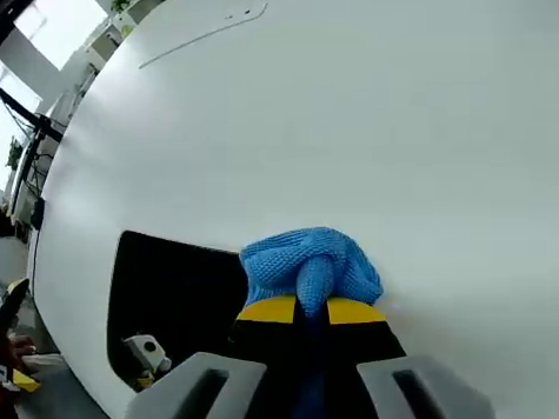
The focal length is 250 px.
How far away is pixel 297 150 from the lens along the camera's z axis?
176 millimetres

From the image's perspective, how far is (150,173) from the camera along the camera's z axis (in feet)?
0.787

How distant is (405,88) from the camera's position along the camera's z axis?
0.157m

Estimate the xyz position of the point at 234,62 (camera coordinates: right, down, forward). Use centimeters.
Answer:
(-5.6, -17.0, 25.0)

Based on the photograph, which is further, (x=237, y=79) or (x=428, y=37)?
(x=237, y=79)

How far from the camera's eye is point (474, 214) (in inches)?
4.50

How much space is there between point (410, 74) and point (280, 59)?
13.2cm

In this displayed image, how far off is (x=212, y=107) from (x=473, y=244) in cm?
25.4

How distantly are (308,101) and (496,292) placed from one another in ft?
0.638

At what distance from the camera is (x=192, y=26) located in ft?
1.205

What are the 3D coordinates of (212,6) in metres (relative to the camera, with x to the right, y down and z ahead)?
(-0.155, -0.424, 0.380)

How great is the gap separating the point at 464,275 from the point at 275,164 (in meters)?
0.147

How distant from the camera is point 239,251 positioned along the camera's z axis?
0.546ft

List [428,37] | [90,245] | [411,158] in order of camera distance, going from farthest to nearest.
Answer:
[90,245]
[428,37]
[411,158]

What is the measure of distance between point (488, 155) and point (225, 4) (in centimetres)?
51.1

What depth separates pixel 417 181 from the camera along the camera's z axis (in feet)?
0.444

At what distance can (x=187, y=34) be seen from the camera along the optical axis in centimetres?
35.6

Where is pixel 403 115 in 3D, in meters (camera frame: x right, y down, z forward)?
(0.088, -0.066, 0.152)

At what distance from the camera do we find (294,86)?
0.199m

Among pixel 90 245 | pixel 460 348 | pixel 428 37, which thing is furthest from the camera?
pixel 90 245

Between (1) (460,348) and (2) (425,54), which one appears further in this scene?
(2) (425,54)

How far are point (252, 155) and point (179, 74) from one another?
222mm

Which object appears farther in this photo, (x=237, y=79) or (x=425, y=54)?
(x=237, y=79)
